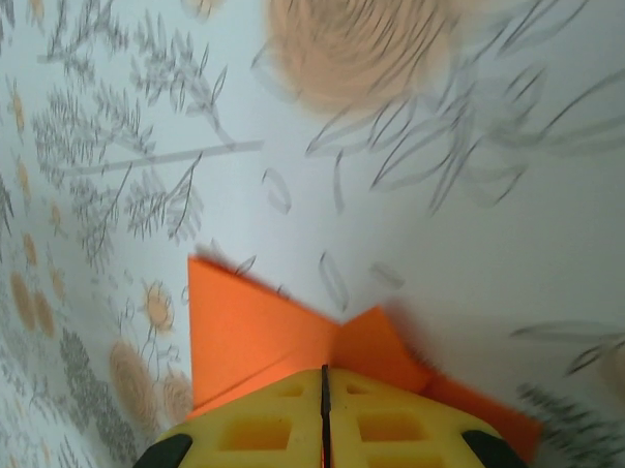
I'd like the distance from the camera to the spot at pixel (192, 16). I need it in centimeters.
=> 10.1 cm
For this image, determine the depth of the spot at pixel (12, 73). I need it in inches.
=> 7.6 in
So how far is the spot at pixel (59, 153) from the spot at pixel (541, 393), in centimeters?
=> 19.4 cm
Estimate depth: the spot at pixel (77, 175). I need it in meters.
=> 0.168 m
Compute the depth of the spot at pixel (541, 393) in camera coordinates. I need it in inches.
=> 2.5 in
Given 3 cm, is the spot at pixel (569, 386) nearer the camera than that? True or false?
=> false
